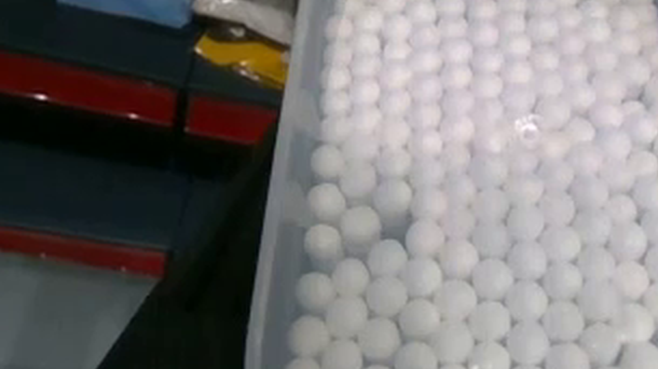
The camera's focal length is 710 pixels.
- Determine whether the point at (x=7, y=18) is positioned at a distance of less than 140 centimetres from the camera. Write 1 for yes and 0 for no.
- 1
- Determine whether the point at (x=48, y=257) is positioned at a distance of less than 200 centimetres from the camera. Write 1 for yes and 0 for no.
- 1
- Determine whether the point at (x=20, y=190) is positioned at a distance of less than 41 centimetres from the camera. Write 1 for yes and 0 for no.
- 0
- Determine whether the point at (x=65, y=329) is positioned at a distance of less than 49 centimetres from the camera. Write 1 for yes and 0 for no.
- 0
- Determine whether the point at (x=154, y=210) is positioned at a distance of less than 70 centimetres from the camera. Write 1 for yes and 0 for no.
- 0
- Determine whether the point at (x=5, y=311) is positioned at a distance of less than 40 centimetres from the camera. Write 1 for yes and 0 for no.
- 0
